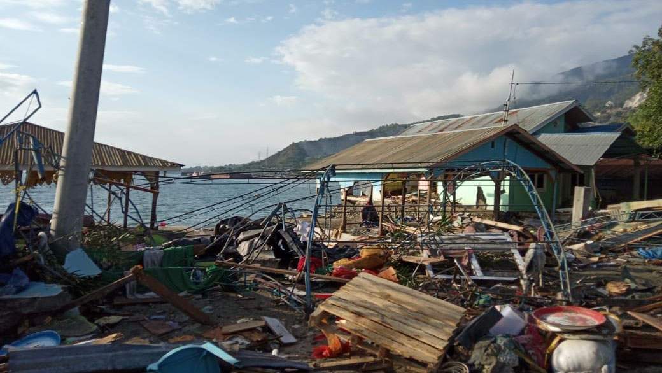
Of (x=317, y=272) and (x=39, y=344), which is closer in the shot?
(x=39, y=344)

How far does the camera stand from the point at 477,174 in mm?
11359

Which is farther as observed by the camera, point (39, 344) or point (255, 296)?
point (255, 296)

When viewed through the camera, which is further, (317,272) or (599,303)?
(317,272)

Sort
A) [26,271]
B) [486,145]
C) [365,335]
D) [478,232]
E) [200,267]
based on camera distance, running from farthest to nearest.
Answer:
[486,145] → [478,232] → [200,267] → [26,271] → [365,335]

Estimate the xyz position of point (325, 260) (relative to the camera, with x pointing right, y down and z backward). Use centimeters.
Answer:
(-13, 173, -1138)

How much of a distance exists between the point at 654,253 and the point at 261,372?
497 inches

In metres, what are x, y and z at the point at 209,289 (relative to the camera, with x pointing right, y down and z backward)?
(-2.37, 2.01, -9.53)

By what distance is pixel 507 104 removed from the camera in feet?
87.7

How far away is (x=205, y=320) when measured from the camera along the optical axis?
7676 millimetres

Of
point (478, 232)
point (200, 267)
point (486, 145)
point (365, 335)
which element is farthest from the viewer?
point (486, 145)

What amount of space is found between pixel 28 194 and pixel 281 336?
18.2ft

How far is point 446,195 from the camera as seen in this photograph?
15.5 meters

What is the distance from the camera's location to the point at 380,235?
48.7 feet

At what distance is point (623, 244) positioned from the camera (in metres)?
13.9

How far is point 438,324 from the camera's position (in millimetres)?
6172

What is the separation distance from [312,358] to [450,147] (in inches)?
572

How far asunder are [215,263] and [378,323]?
15.4ft

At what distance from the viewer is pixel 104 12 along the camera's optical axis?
9.29m

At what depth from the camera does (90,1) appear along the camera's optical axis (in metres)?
9.15

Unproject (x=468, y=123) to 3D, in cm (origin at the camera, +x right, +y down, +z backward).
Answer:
(862, -392, -3047)

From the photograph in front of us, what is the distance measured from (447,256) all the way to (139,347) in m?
7.66

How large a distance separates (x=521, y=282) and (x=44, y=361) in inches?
328
